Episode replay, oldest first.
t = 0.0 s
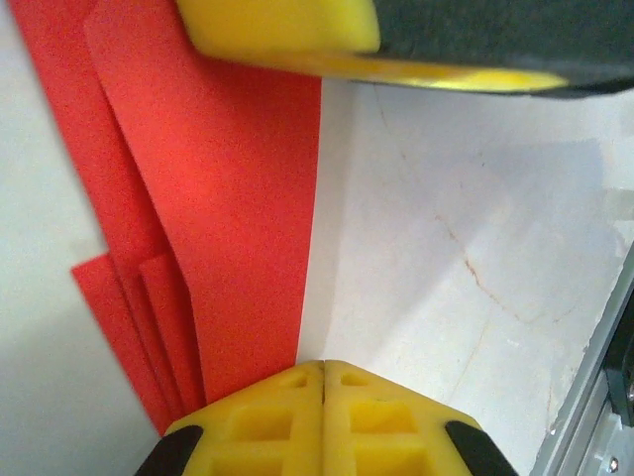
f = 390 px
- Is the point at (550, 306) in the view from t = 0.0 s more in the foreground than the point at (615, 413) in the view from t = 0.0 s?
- Yes.
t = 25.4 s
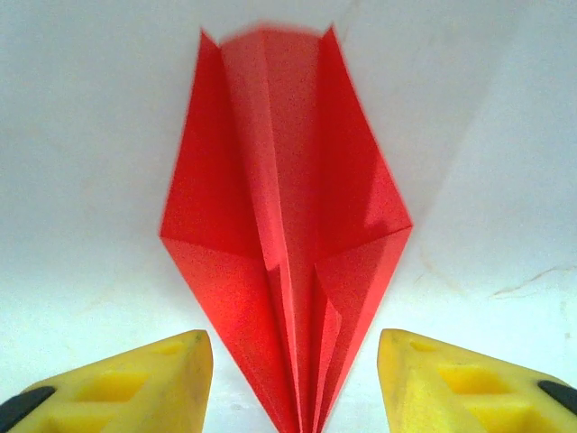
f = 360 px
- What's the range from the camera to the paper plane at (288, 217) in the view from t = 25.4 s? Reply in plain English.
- The z-distance from the camera to the paper plane at (288, 217) in the view from t = 25.4 s is 14.4 centimeters.
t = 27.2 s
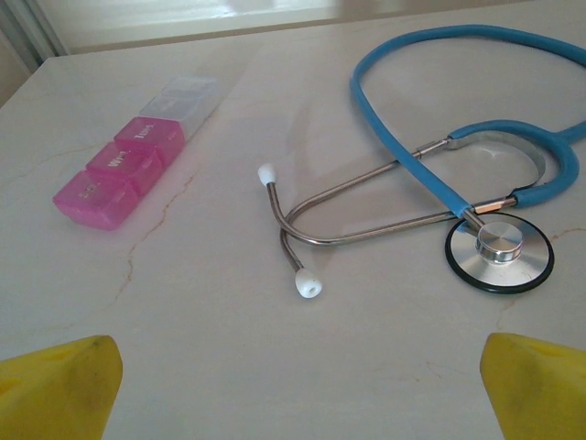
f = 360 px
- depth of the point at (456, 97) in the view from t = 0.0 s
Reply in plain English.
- The point at (456, 97) in the view from t = 0.0 s appears at a camera distance of 12.4 centimeters.
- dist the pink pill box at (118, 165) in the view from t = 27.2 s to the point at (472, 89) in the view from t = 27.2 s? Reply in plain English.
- Going straight from the pink pill box at (118, 165) in the view from t = 27.2 s to the point at (472, 89) in the view from t = 27.2 s covers 25.9 centimeters.
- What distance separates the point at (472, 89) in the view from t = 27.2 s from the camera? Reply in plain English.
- In camera coordinates, the point at (472, 89) in the view from t = 27.2 s has a depth of 27.0 centimeters.
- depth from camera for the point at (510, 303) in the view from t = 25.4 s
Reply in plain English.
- Measured from the camera, the point at (510, 303) in the view from t = 25.4 s is 17.9 centimeters away.
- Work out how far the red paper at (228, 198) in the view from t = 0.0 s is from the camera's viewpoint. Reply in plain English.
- The red paper at (228, 198) in the view from t = 0.0 s appears at a camera distance of 7.5 centimeters.
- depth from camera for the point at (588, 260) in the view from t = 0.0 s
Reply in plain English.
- The estimated depth of the point at (588, 260) in the view from t = 0.0 s from the camera is 21.5 centimeters.
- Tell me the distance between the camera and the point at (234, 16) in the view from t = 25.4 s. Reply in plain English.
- The point at (234, 16) in the view from t = 25.4 s has a depth from the camera of 17.3 centimeters.
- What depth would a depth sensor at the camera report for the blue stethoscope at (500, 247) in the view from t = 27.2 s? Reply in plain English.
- The picture puts the blue stethoscope at (500, 247) in the view from t = 27.2 s at a depth of 16.7 centimeters.
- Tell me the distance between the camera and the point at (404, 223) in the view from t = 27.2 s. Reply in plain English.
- Seen from the camera, the point at (404, 223) in the view from t = 27.2 s lies at a depth of 19.2 centimeters.
